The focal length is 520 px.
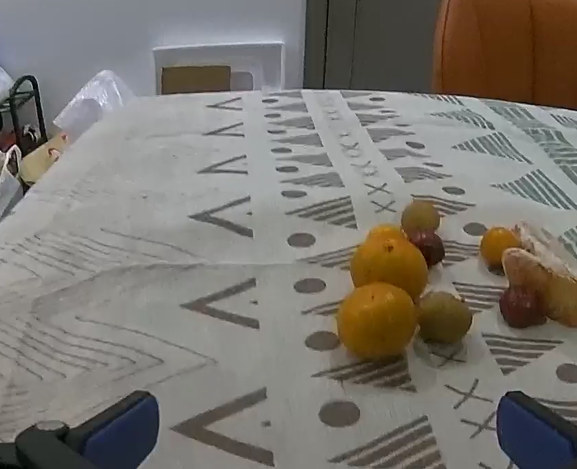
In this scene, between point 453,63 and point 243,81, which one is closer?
point 453,63

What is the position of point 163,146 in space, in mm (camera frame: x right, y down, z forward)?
(-118, -83, 467)

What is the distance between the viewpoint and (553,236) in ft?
1.125

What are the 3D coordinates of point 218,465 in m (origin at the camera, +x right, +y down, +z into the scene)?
(-0.030, 0.094, 0.196)

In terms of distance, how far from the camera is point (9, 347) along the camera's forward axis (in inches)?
9.80

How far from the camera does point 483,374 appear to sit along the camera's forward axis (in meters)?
0.237

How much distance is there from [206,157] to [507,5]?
67.9 cm

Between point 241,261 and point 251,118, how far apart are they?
0.832ft

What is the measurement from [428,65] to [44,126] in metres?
1.453

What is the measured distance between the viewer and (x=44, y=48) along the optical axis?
5.430ft

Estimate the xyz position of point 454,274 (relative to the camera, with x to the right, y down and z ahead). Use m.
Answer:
(0.104, 0.024, 0.310)

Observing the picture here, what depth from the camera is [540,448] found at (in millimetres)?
98

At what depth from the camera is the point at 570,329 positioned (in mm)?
261

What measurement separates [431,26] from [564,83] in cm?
94.1

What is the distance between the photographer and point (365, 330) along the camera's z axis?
9.30 inches

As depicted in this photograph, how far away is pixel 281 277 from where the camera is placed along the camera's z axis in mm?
305

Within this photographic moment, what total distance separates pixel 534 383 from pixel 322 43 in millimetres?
1659

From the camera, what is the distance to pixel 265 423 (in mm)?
215

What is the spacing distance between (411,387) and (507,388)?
0.049 metres

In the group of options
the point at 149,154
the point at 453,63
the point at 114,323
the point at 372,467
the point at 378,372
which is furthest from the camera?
the point at 453,63

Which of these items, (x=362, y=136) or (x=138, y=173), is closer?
(x=138, y=173)

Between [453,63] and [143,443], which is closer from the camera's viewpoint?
[143,443]

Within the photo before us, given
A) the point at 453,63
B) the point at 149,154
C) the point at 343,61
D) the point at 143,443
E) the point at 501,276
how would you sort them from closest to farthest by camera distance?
the point at 143,443 < the point at 501,276 < the point at 149,154 < the point at 453,63 < the point at 343,61
